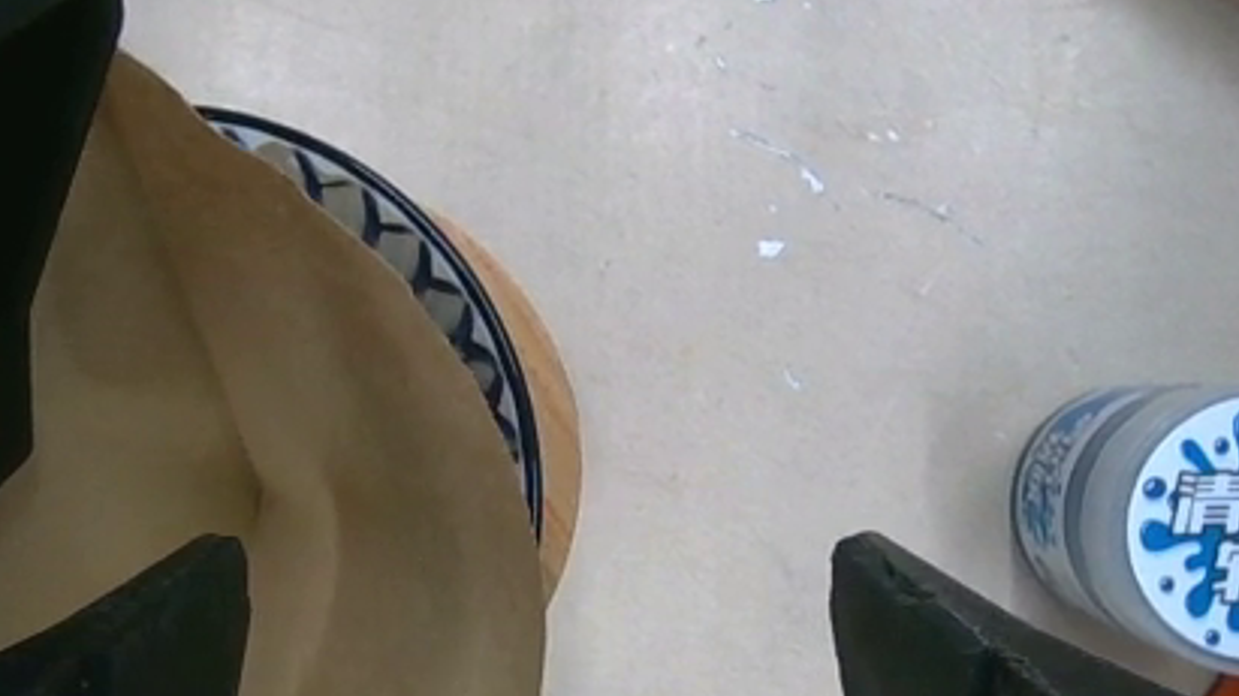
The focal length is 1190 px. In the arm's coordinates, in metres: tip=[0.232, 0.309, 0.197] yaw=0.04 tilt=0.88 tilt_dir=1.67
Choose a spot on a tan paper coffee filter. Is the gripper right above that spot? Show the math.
Tan paper coffee filter: pixel (318, 598)
Spot straight below the gripper: (538, 556)
Offset right in the image ≈ -0.024 m
Offset up in the image ≈ -0.003 m
Image right, in the arm's axes = (cos(yaw), sin(yaw)) = (cos(0.04), sin(0.04)) = (0.999, 0.040)
Image up, in the arm's axes = (-sin(yaw), cos(yaw)) = (-0.040, 0.999)
Move = offset right * image right + offset up * image up = -0.024 * (0.999, 0.040) + (-0.003) * (-0.040, 0.999) = (-0.024, -0.004) m
Target = tip + move = (0.232, 0.309) + (-0.024, -0.004) = (0.208, 0.305) m
Distance to move = sqrt((-0.024)^2 + (-0.004)^2) = 0.024 m
Lined up (within 0.02 m)? 0.024 >= 0.02, so no
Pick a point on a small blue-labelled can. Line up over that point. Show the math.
Small blue-labelled can: pixel (1207, 519)
Spot straight below the gripper: (538, 556)
Offset right in the image ≈ 0.138 m
Offset up in the image ≈ -0.006 m, after correcting for the viewing angle (in raw pixels, the point is above the landing spot)
Image right, in the arm's axes = (cos(yaw), sin(yaw)) = (cos(0.04), sin(0.04)) = (0.999, 0.040)
Image up, in the arm's axes = (-sin(yaw), cos(yaw)) = (-0.040, 0.999)
Move = offset right * image right + offset up * image up = 0.138 * (0.999, 0.040) + (-0.006) * (-0.040, 0.999) = (0.138, 0.000) m
Target = tip + move = (0.232, 0.309) + (0.138, 0.000) = (0.370, 0.309) m
Distance to move = sqrt(0.138^2 + 0.000^2) = 0.138 m
Lined up before the move (within 0.02 m)? 0.138 >= 0.02, so no
